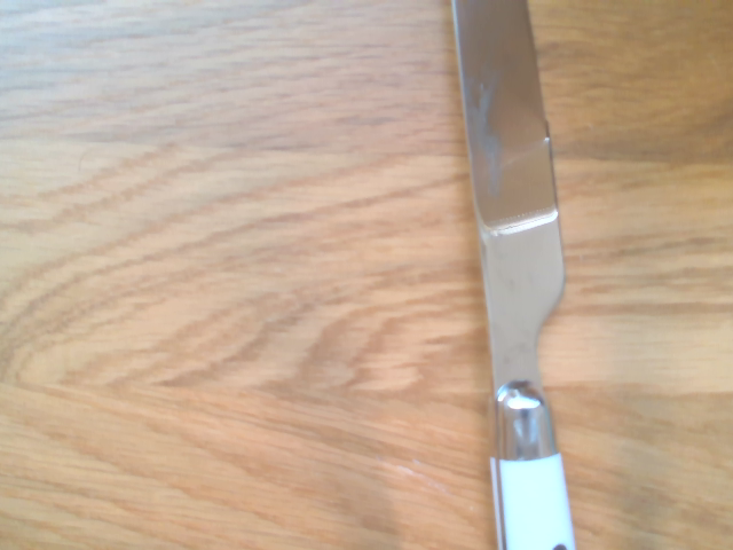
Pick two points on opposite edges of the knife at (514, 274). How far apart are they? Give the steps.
Real size ~ 1.8 cm
Opposite edges: (483, 277), (564, 270)
Apparent size = sqrt((564 - 483)**2 + (277 - 270)**2) = 81 px
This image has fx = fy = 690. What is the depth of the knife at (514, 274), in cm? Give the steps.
Depth = focal length * real size / apparent size = 690 * 1.8 / 81 = 15.3 cm
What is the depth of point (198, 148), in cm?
15.7
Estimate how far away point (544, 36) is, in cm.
16.0
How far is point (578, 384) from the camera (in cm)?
15.9
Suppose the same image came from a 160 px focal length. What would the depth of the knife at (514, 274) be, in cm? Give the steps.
Depth = focal length * real size / apparent size = 160 * 1.8 / 81 = 3.6 cm
